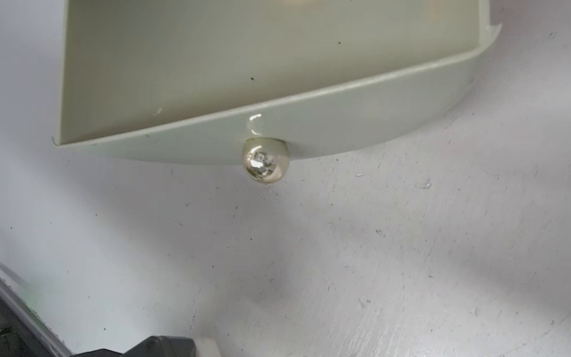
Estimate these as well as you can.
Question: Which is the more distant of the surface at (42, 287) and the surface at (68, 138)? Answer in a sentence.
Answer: The surface at (42, 287) lies farther out.

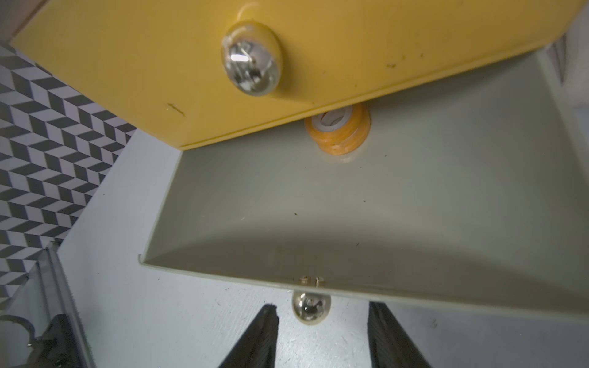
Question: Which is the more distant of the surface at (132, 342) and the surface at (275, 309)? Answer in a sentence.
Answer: The surface at (132, 342) lies farther out.

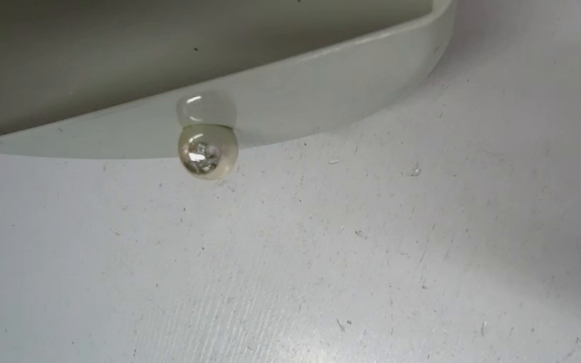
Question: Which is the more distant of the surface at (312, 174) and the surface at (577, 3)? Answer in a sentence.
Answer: The surface at (312, 174) lies farther out.

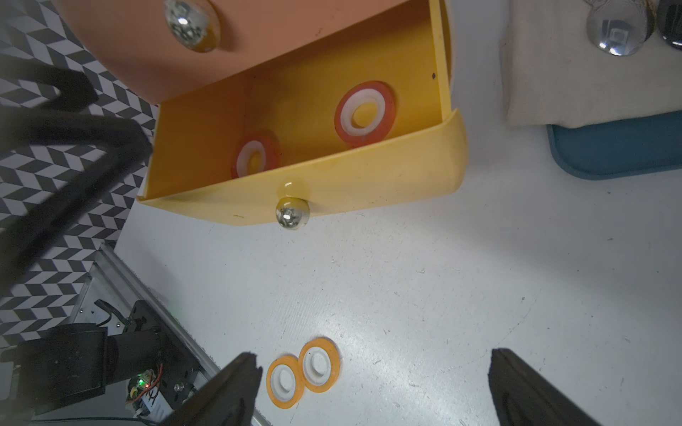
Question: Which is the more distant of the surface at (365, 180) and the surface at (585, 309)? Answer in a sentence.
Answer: The surface at (585, 309) lies farther out.

